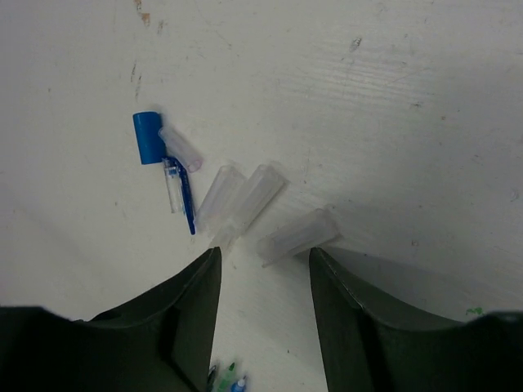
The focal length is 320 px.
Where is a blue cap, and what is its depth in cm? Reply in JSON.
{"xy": [148, 122], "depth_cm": 19.1}
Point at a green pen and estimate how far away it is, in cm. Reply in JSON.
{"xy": [227, 376], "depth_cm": 20.3}
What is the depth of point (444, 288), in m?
0.125
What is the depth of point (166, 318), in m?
0.072
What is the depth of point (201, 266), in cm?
11.5
